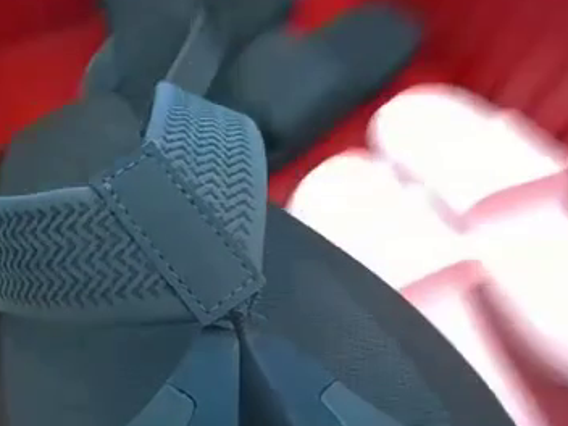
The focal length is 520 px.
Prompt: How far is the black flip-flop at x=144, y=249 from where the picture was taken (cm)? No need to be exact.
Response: 10 cm

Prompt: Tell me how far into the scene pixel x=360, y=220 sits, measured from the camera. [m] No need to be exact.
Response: 0.37 m

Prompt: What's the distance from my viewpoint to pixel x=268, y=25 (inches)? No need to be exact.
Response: 19 in

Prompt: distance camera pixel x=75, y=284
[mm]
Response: 107 mm

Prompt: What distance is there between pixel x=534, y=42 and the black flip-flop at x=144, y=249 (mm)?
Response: 381 mm

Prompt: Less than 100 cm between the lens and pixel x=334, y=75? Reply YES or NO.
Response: YES

